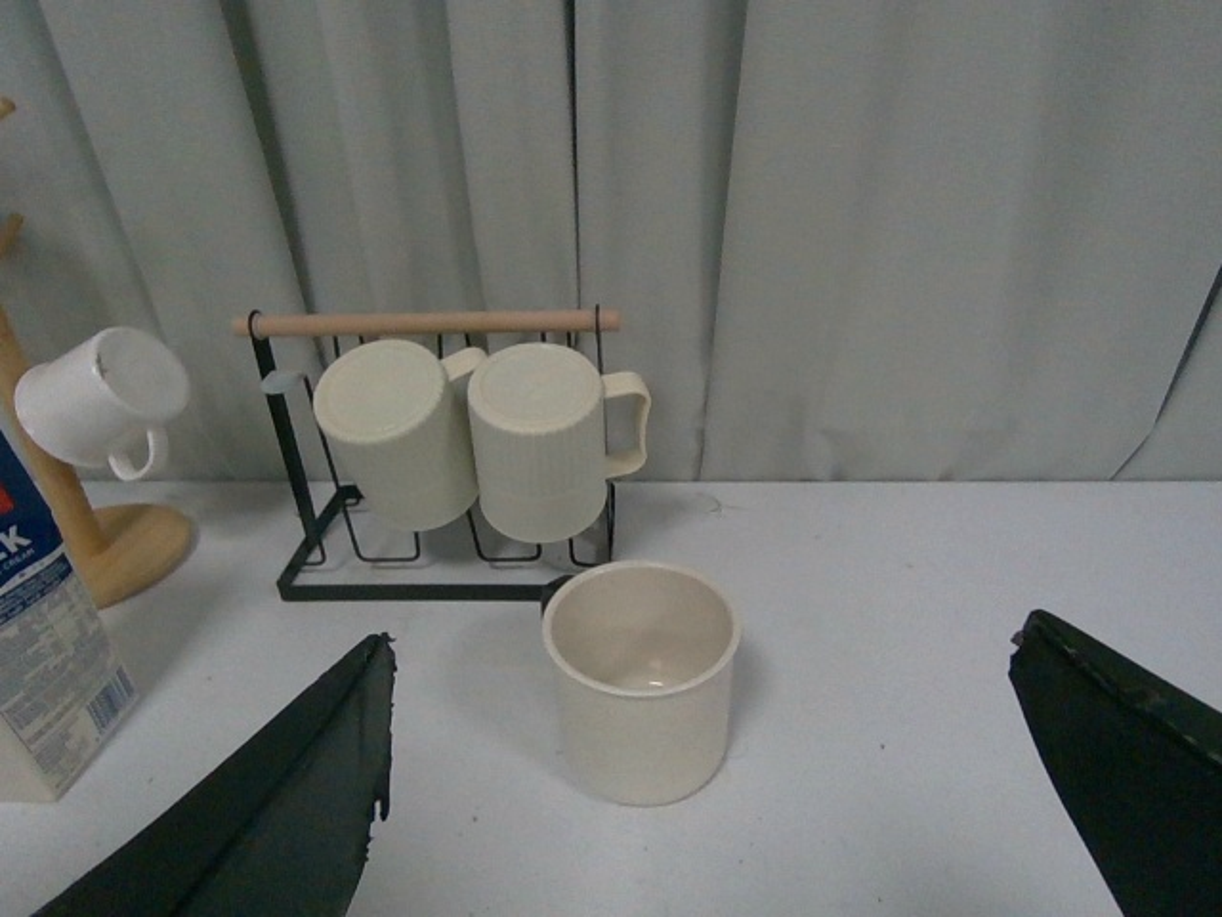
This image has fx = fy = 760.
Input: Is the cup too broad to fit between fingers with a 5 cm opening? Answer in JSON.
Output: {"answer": true}
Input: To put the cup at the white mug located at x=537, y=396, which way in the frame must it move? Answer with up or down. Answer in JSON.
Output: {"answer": "up"}
